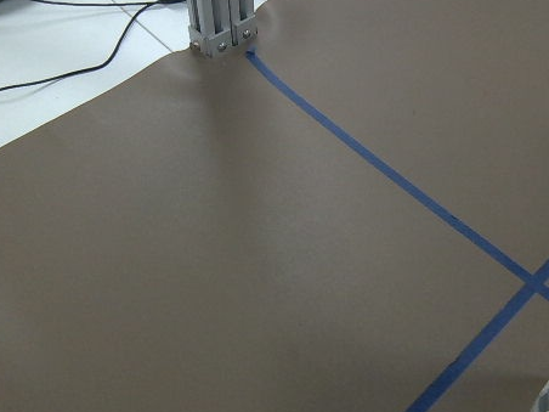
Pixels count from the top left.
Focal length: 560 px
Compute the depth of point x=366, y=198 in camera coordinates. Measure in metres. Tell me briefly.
From the viewpoint of this photo, point x=366, y=198 is 0.480 m away.
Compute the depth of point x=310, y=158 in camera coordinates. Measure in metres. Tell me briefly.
From the viewpoint of this photo, point x=310, y=158 is 0.506 m away.
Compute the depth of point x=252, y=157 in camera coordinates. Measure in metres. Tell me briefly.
From the viewpoint of this photo, point x=252, y=157 is 0.508 m away.
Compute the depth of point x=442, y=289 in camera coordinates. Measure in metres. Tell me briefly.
From the viewpoint of this photo, point x=442, y=289 is 0.428 m away.
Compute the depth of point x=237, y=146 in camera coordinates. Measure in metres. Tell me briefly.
From the viewpoint of this photo, point x=237, y=146 is 0.516 m away.
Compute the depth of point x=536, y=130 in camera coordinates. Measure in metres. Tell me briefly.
From the viewpoint of this photo, point x=536, y=130 is 0.524 m away.
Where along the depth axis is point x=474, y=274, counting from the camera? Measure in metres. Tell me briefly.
From where the picture was taken, point x=474, y=274 is about 0.435 m away.
